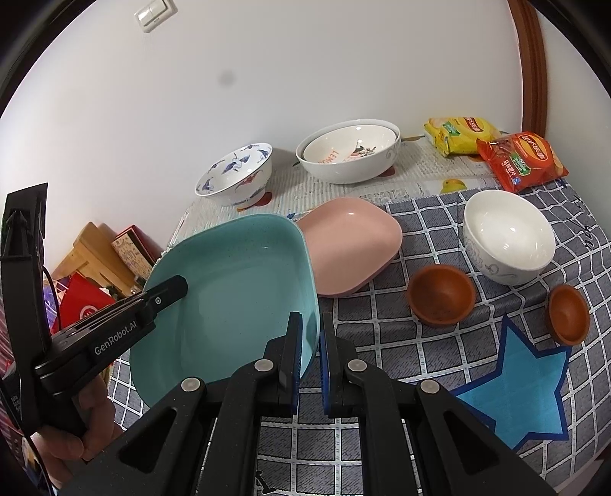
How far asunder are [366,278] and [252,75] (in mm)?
460

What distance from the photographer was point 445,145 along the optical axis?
34.3 centimetres

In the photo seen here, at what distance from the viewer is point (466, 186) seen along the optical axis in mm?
304

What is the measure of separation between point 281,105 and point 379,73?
8.67 inches

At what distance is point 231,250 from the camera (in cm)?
18.4

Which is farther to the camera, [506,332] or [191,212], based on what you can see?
[191,212]

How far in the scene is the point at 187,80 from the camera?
1.167 ft

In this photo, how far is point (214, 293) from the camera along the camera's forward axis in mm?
169

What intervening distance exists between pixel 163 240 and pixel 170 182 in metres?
0.249

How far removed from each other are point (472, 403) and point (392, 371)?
0.090m

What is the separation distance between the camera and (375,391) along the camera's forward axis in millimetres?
62

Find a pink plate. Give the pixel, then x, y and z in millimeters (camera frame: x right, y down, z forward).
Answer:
(351, 240), at (55, -26, 310)

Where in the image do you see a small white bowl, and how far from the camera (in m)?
(510, 236), 0.214 m

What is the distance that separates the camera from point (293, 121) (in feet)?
1.482

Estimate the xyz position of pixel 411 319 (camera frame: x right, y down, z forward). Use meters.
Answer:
(0.105, 0.062, 0.224)

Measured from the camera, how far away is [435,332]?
7.98 inches

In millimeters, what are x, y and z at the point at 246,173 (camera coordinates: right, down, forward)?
(-150, -203, 509)

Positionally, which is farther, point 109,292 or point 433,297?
point 109,292

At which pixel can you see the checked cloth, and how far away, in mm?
(401, 343), 213 mm

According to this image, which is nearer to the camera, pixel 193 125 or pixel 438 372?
pixel 438 372
